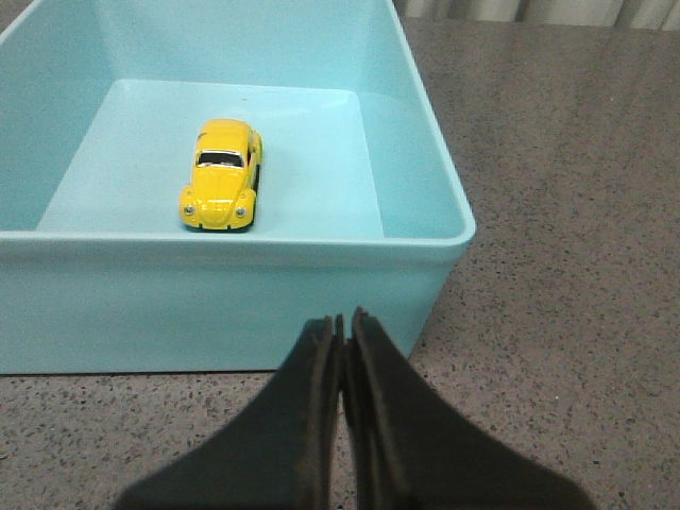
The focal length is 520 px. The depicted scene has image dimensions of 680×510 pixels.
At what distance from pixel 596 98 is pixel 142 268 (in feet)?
1.614

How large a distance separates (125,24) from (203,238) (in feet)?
1.073

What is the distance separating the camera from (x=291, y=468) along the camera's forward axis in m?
0.062

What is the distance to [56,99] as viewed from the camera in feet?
1.162

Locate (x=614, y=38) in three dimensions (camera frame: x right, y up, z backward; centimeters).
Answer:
(34.2, 24.0, -65.6)

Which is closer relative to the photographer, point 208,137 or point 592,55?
point 208,137

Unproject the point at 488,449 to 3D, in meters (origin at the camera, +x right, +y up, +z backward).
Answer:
(0.019, -0.028, -0.067)

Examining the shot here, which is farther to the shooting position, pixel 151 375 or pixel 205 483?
pixel 151 375

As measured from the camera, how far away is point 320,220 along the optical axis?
1.162 feet

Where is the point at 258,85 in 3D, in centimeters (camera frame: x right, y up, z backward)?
(-7.6, 13.4, -48.0)

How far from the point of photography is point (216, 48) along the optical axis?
17.92 inches

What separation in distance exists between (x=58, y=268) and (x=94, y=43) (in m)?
0.291

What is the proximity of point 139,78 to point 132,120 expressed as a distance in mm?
68

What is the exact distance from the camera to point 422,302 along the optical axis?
230 mm

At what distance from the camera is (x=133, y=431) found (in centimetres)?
23.9

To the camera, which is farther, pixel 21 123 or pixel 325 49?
pixel 325 49

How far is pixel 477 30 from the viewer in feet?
2.096

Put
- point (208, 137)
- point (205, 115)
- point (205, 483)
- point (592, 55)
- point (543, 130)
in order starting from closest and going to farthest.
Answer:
point (205, 483), point (208, 137), point (205, 115), point (543, 130), point (592, 55)

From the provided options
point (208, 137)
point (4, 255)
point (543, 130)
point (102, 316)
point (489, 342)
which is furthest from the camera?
point (543, 130)

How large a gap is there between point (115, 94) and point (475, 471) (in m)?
0.464

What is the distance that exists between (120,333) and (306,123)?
26.0 centimetres

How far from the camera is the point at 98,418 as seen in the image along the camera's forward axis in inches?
9.55

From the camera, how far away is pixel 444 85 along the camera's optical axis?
0.523 meters
